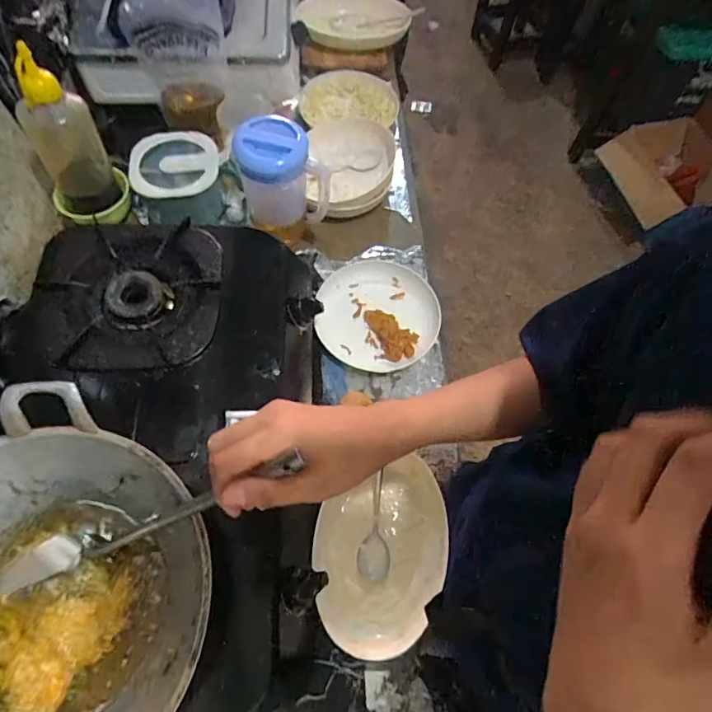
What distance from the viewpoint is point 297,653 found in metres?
0.545

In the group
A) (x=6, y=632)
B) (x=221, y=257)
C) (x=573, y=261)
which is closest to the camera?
(x=6, y=632)

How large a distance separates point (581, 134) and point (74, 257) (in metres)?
2.143

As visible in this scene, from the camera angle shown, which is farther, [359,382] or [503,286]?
[503,286]

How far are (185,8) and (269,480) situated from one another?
722 millimetres

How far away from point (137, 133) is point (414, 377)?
30.78 inches

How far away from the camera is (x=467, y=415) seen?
38.6 centimetres

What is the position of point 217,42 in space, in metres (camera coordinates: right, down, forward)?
(-0.216, -0.490, 0.735)

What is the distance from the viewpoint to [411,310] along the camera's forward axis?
74.1cm

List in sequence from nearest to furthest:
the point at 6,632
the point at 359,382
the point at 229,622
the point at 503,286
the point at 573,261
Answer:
1. the point at 6,632
2. the point at 229,622
3. the point at 359,382
4. the point at 503,286
5. the point at 573,261

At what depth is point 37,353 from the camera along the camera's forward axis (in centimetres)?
59.5

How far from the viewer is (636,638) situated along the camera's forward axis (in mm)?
183

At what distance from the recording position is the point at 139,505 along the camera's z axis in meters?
0.446

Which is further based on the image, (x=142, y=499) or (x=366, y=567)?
(x=366, y=567)

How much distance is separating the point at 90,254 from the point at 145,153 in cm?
23.1

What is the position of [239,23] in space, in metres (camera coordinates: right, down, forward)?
(-0.242, -0.690, 0.977)

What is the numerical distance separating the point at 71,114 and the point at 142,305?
0.295 metres

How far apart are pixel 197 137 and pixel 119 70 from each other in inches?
8.29

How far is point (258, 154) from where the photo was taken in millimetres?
634

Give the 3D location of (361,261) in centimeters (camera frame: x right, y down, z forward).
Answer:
(0.9, -15.6, 78.0)

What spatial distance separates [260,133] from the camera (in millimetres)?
641

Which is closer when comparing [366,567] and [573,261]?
[366,567]

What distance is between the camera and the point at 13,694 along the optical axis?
39.2 cm
